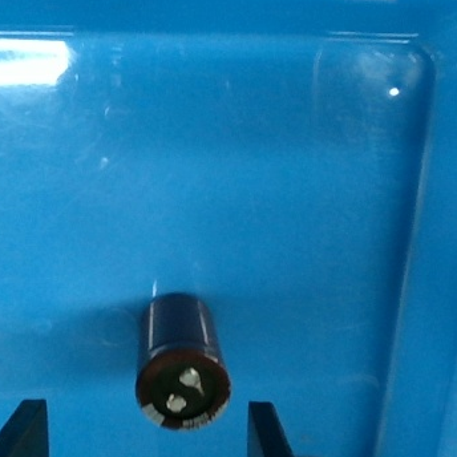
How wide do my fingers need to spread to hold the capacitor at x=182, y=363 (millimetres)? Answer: About 26 mm.
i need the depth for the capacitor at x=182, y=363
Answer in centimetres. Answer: About 15.5 cm.
